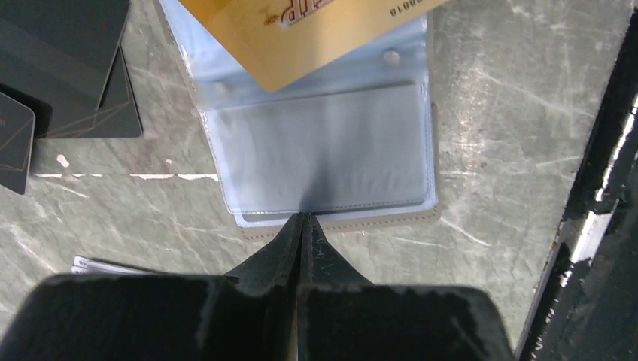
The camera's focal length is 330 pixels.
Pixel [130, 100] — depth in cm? 15.1
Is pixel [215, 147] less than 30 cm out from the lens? Yes
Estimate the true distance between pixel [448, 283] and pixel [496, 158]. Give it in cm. 7.7
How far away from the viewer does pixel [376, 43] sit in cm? 12.1
